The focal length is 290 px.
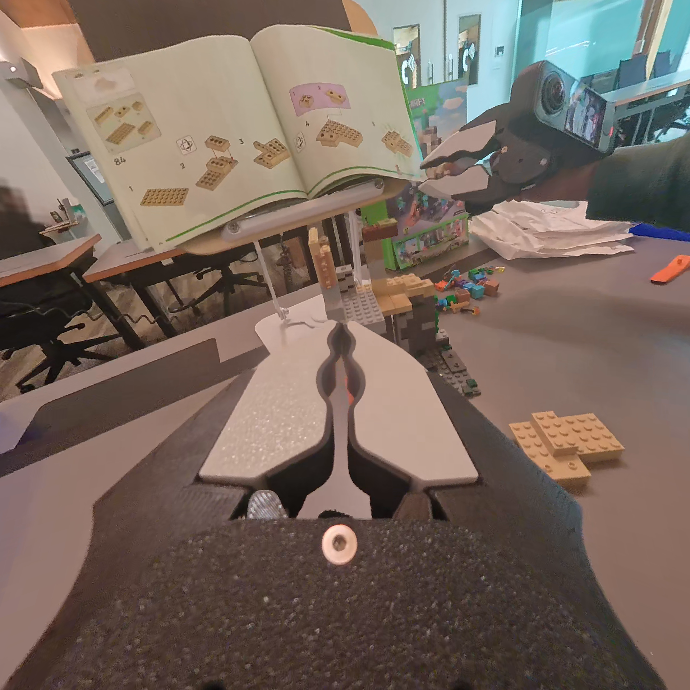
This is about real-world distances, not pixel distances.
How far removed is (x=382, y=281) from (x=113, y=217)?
4.528 meters

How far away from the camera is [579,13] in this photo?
13.289 ft

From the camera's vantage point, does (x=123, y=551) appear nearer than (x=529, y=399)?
Yes

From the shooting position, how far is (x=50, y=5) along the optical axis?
4171mm

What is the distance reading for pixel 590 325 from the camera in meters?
0.331

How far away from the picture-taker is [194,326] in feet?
7.275

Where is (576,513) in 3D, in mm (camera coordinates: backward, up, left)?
(-188, -109, -150)

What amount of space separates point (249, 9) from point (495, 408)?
1.630ft

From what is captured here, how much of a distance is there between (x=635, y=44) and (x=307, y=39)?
5806 mm

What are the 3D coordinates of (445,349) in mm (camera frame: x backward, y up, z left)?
(-343, -5, -119)

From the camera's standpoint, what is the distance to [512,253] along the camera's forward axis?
0.476 m

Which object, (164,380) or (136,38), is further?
(164,380)

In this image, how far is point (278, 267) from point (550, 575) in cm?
310.5

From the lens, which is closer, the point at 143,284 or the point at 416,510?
the point at 416,510

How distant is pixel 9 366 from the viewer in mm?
2317

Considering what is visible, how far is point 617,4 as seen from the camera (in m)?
3.805

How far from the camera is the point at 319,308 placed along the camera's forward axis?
18.70 inches

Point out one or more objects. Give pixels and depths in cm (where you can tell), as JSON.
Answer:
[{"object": "open instruction booklet", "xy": [261, 123], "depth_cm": 32.1}, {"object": "partly built model", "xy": [377, 298]}]
